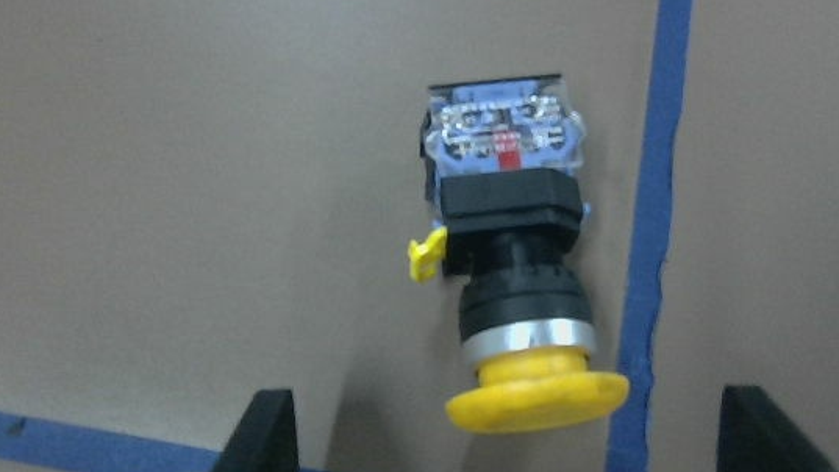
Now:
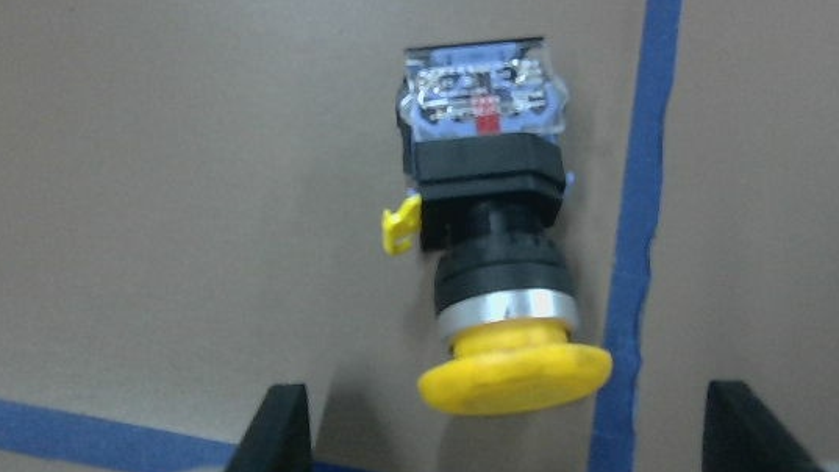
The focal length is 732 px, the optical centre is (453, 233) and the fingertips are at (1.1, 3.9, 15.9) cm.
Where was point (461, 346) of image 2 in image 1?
[487, 372]
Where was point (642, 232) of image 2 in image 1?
[654, 255]
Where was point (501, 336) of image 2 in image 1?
[525, 364]
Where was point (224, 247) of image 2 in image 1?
[253, 272]
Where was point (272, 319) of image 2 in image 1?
[301, 341]
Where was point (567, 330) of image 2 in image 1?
[587, 356]
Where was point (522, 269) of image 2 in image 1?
[544, 299]
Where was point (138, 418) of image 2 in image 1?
[177, 436]
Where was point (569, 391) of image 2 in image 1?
[589, 413]
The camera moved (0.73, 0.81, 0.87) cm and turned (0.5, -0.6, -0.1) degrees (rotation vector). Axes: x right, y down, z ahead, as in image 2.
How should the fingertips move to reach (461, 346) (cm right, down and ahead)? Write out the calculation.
Same point in image 1: (487, 372)
Lens distortion: small
Corrected for the turn = (487, 372) rotated by (-0.5, 0.6, 0.1) degrees = (495, 379)
Parallax in x = 495 - 461 = 34 px
Pixels from centre = 495 - 453 = 42 px
Depth = (focal length × move right - pixels from centre × move ahead) / parallax = (732 × 0.73 - 42 × 0.87) / 34 = (534.36 - 36.54) / 34 = 497.82 / 34 = 14.6 cm
Right of the camera = (x - centre x) × depth / focal length = (461 - 453) × 14.6 / 732 = 0.2 cm
Down from the camera = (y - centre y) × depth / focal length = (346 - 233) × 14.6 / 732 = 2.3 cm
From the fingertips = (right, down, depth) - fingertips = (0.2, 2.3, 14.6) - (1.1, 3.9, 15.9) = (-0.9, -1.6, -1.3) cm
Between the fingers? no
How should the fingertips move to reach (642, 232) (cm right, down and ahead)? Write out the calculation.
Same point in image 1: (654, 255)
Lens distortion: small
Corrected for the turn = (654, 255) rotated by (-0.5, 0.6, 0.1) degrees = (662, 262)
Parallax in y = 262 - 232 = 30 px
Pixels from centre = 262 - 233 = 29 px
Depth = (focal length × move down - pixels from centre × move ahead) / parallax = (732 × 0.81 - 29 × 0.87) / 30 = (592.92 - 25.23) / 30 = 567.69 / 30 = 18.9 cm
Right of the camera = (x - centre x) × depth / focal length = (642 - 453) × 18.9 / 732 = 4.9 cm
Down from the camera = (y - centre y) × depth / focal length = (232 - 233) × 18.9 / 732 = 0.0 cm
From the fingertips = (right, down, depth) - fingertips = (4.9, 0.0, 18.9) - (1.1, 3.9, 15.9) = (3.8, -3.9, 3.0) cm
Between the fingers? no
